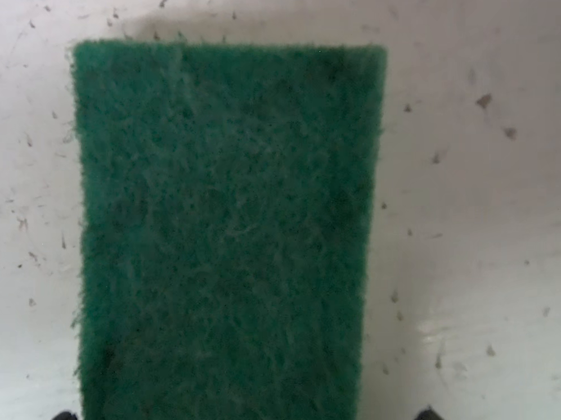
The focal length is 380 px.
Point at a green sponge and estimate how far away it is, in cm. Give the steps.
Location: (224, 279)
Edges: (81, 296), (363, 302)
Apparent size = sqrt((363 - 81)^2 + (302 - 296)^2) = 282 px
Physical size ≈ 6.6 cm
Distance = focal length * physical size / apparent size = 380 * 6.6 / 282 = 8.9 cm
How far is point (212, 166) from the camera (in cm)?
8.5
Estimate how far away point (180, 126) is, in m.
0.085
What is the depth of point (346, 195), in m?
0.082
